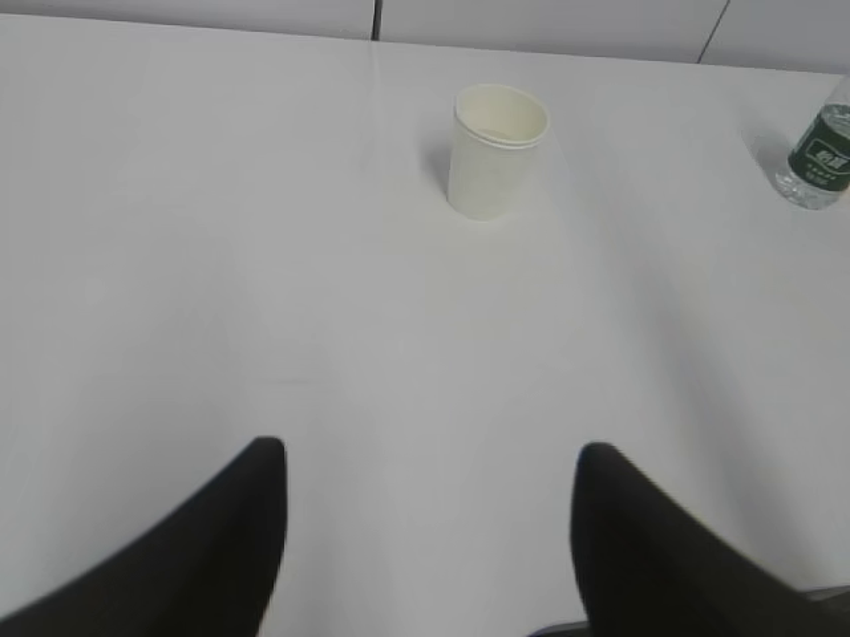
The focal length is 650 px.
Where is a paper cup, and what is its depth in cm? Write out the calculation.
Pixel: (500, 120)
Opposite edges: (492, 218), (503, 87)
Span in pixels = √((503 − 492)² + (218 − 87)²) = 131 px
Real span ≈ 9.9 cm
Distance = focal length × real span ÷ span in pixels = 650 × 9.9 ÷ 131 = 49.1 cm
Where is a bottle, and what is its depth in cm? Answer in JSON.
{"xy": [813, 178], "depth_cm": 55.0}
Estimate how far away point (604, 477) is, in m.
0.10
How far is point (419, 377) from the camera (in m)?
0.40
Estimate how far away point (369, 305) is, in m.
0.43
